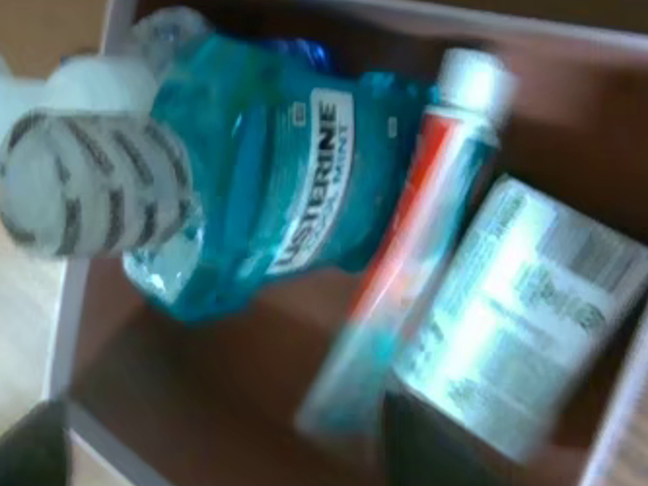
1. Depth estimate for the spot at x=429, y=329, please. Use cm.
About 24.5 cm
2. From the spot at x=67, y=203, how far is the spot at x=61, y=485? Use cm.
About 5.8 cm
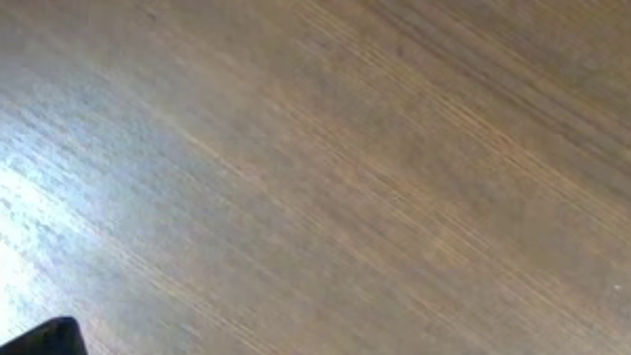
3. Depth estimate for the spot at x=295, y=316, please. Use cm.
About 37.0 cm
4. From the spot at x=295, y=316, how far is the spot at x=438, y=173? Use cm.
About 10.7 cm
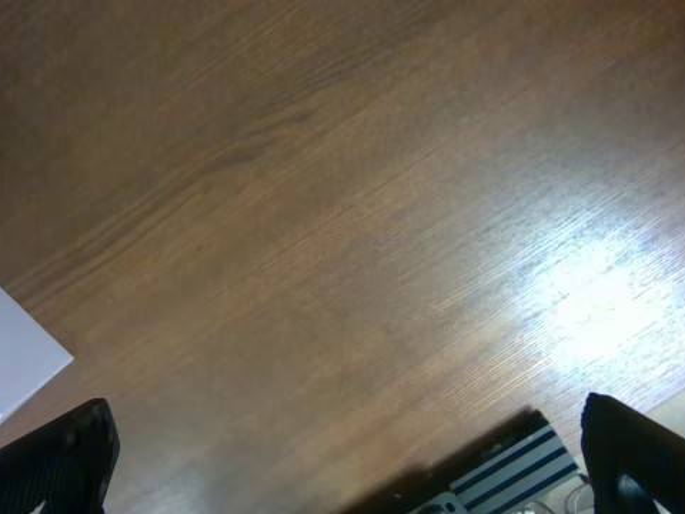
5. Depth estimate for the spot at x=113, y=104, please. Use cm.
About 34.4 cm
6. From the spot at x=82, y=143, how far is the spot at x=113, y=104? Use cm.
About 3.9 cm
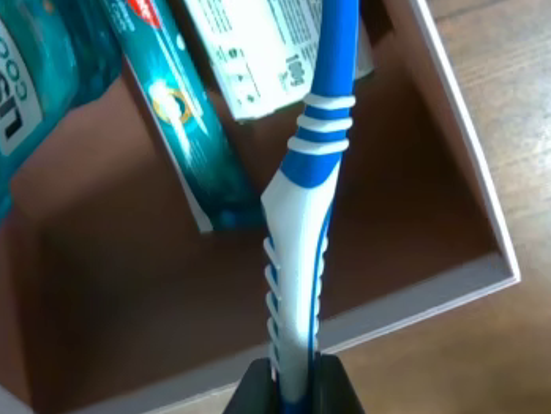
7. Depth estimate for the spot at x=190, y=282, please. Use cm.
About 24.9 cm
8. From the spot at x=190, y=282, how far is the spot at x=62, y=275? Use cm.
About 6.8 cm
